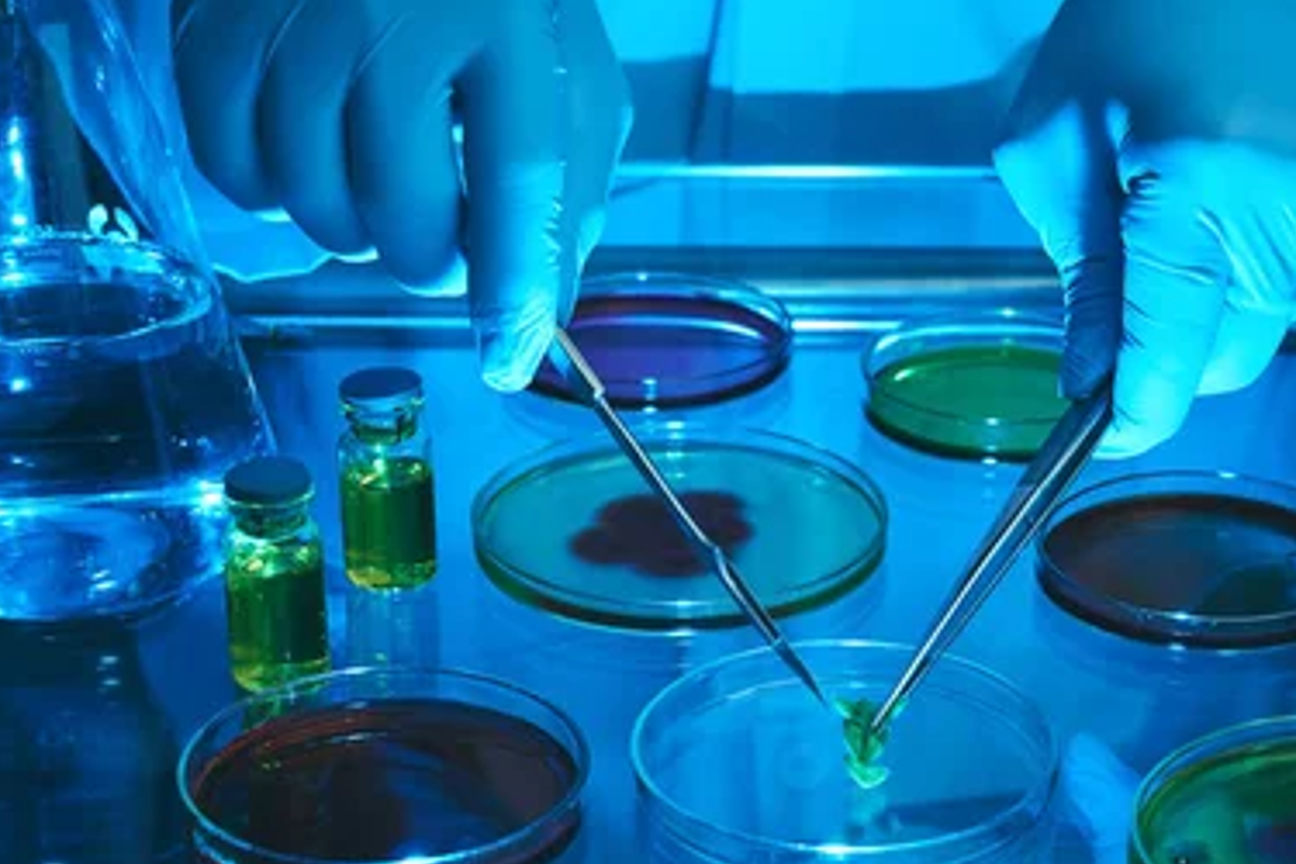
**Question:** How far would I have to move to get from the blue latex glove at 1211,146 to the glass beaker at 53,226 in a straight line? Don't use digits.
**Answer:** Two hundred fifty-six millimetres

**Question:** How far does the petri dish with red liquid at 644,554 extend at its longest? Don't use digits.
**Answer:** Ninety-four millimetres

